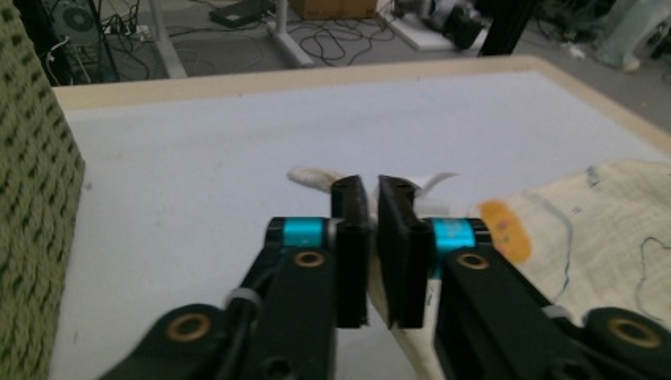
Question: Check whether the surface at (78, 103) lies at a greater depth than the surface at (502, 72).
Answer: No.

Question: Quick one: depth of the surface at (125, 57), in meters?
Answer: Around 1.51 m.

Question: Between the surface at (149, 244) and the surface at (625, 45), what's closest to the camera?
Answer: The surface at (149, 244).

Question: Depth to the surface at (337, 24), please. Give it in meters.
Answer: Around 2.17 m.

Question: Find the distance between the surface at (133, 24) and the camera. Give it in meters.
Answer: Around 1.60 m.

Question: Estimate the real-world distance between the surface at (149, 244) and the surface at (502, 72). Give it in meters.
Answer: Around 0.48 m.

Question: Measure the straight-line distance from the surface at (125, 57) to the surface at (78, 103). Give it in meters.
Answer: Around 1.50 m.

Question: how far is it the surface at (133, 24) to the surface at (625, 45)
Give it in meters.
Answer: Around 2.96 m.

